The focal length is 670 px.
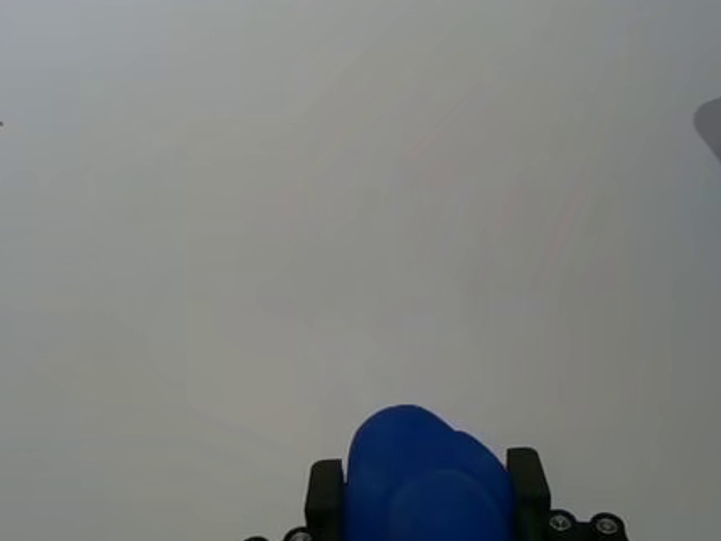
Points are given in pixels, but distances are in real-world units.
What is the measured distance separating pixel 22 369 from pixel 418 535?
0.14 meters

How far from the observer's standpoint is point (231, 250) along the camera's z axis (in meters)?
0.23

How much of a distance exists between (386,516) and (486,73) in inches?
7.59

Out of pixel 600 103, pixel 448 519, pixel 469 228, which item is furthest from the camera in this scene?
pixel 600 103

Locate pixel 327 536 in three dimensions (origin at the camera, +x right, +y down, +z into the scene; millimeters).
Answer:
(-7, 61, 154)

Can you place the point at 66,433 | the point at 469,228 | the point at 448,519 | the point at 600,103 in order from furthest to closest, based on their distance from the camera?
1. the point at 600,103
2. the point at 469,228
3. the point at 66,433
4. the point at 448,519

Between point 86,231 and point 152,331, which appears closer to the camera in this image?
point 152,331

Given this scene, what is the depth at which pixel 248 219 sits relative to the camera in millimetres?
242

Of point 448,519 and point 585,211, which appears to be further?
point 585,211

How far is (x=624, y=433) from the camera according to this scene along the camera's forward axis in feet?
0.62

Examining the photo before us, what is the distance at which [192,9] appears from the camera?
312mm

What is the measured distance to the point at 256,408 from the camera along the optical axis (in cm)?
20.2

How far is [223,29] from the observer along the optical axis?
11.89 inches

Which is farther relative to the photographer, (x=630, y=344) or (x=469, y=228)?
(x=469, y=228)

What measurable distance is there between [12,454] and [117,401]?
3.1 cm

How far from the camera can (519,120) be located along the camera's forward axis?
0.856 ft

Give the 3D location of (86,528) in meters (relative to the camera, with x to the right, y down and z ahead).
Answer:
(-0.074, 0.070, 0.187)

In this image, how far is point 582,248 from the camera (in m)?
0.23

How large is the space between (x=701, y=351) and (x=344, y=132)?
15.1 centimetres

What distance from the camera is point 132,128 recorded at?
0.887ft

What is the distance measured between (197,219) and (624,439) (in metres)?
0.16

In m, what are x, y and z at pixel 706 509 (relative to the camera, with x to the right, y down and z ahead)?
(0.095, 0.066, 0.175)

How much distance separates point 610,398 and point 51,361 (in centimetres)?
17.3
